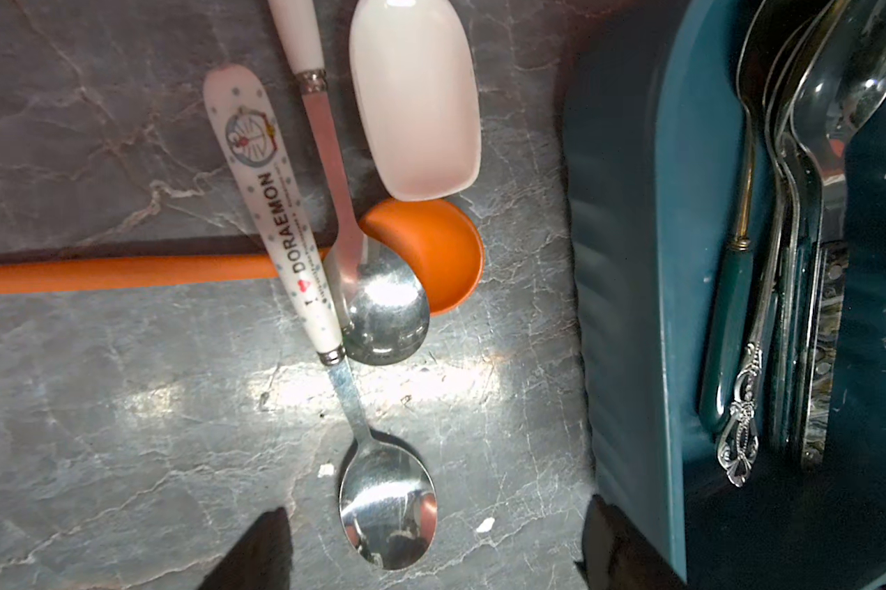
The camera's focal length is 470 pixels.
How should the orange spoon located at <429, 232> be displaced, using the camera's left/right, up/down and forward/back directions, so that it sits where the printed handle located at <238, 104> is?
4.7 cm to the left / 2.7 cm up / 3.7 cm back.
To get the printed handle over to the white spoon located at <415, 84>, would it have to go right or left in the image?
Right.
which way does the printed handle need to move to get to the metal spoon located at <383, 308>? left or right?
Right.
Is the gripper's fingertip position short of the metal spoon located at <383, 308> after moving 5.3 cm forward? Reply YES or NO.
YES.
